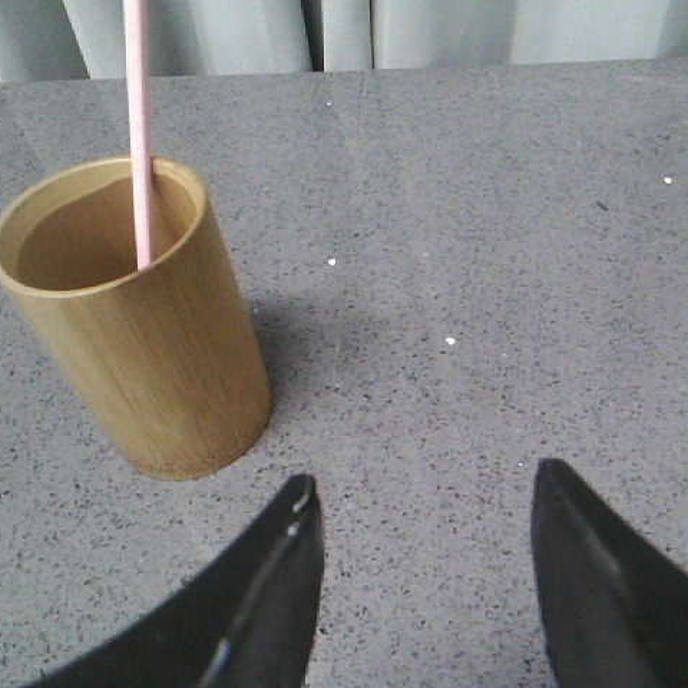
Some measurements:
### Ignore everything else; how wide is the yellow bamboo cylinder? In inches, please.
3.0 inches

### Whats the length of the yellow bamboo cylinder
In inches, please.
5.7 inches

